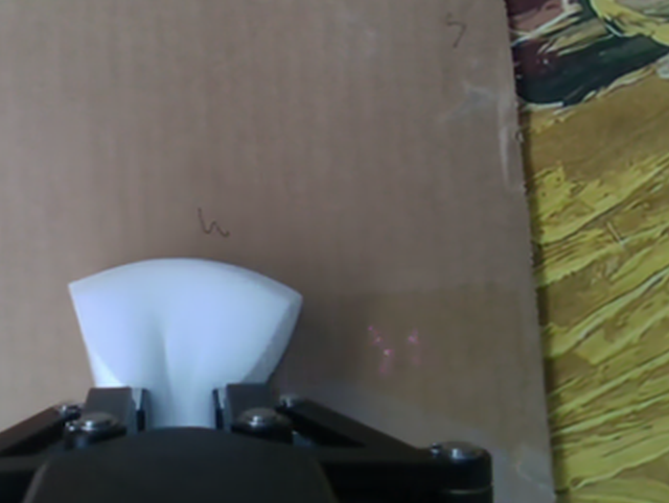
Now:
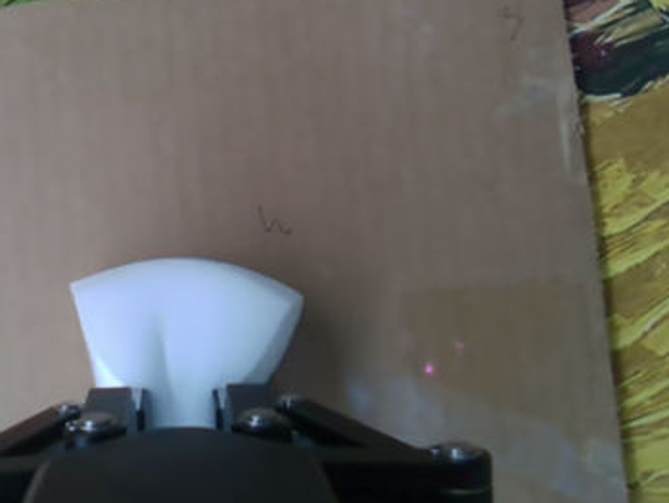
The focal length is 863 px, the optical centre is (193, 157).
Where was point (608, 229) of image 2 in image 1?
[545, 237]
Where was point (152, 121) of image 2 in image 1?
[95, 121]
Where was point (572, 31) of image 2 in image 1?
[515, 39]
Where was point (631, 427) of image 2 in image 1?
[562, 434]
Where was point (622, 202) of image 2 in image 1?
[559, 211]
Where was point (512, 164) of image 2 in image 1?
[452, 171]
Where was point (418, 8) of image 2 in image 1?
[363, 14]
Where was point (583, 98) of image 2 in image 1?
[524, 107]
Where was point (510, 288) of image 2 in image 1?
[446, 295]
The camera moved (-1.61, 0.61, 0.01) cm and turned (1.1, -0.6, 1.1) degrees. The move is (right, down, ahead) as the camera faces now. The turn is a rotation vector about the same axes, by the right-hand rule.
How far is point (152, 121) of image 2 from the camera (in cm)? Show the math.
Match in image 1: (95, 121)
Lens distortion: small
With the camera's turn undone = (95, 121) rotated by (-1.1, 0.6, -1.1) degrees = (104, 139)
Disparity in x = 104 − 152 = -48 px
Pixels from centre = 104 − 193 = -89 px
Depth = (focal length × move right − pixels from centre × move ahead) ÷ disparity = (863 × (-1.61) − (-89) × 0.01) ÷ (-48) = (-1389.43 − (-0.89)) ÷ (-48) = -1388.54 ÷ (-48) = 28.9 cm
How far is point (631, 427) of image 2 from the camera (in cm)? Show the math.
Match in image 1: (562, 434)
Lens distortion: small
With the camera's turn undone = (562, 434) rotated by (-1.1, 0.6, -1.1) degrees = (581, 446)
Disparity in x = 581 − 631 = -50 px
Pixels from centre = 581 − 193 = 388 px
Depth = (focal length × move right − pixels from centre × move ahead) ÷ disparity = (863 × (-1.61) − 388 × 0.01) ÷ (-50) = (-1389.43 − 3.88) ÷ (-50) = -1393.31 ÷ (-50) = 27.9 cm
